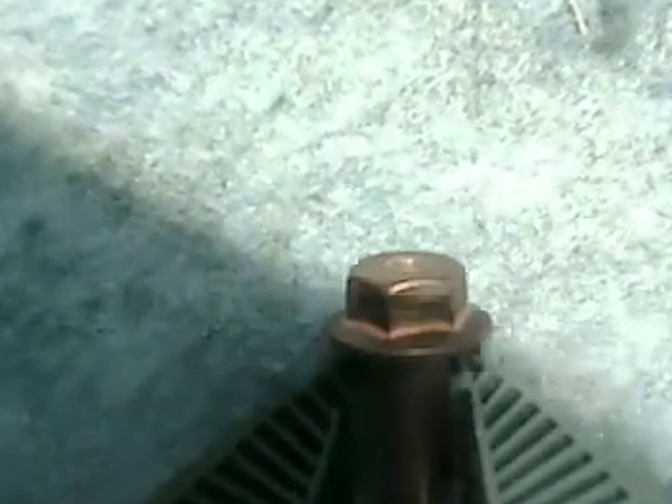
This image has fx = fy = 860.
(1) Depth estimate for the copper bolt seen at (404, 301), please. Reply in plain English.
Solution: Seen from the camera, the copper bolt seen at (404, 301) lies at a depth of 11 centimeters.
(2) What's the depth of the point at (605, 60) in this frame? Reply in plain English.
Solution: The point at (605, 60) has a depth from the camera of 11 centimeters.
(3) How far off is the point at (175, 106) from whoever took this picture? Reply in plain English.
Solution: From the viewpoint of this photo, the point at (175, 106) is 11 centimeters away.
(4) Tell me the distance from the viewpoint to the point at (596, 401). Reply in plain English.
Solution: The camera is separated from the point at (596, 401) by 12 centimeters.
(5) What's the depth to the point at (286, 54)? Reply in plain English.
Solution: The distance from the camera to the point at (286, 54) is 11 centimeters.
